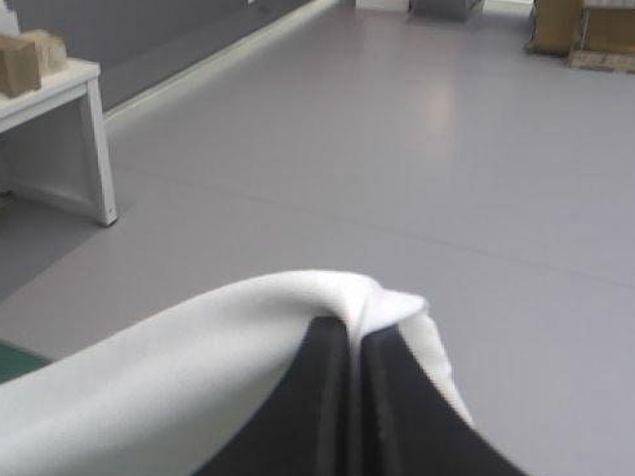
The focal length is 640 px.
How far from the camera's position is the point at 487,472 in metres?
0.072

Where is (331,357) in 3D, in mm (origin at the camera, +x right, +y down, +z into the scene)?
(2, 19, 101)

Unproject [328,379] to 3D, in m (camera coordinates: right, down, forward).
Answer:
(0.002, 0.021, 0.094)

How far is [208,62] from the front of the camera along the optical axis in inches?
144.77

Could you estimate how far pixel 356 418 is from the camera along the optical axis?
4.35 inches

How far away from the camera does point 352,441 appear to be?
11.2 centimetres

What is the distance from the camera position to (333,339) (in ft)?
0.352

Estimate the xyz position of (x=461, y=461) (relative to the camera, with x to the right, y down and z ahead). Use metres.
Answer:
(0.016, 0.025, 0.074)

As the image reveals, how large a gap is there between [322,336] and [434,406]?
0.088 ft

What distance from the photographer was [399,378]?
0.309ft

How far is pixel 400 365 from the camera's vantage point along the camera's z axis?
9.8 centimetres

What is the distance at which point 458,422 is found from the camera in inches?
3.28

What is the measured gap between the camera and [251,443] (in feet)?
0.261
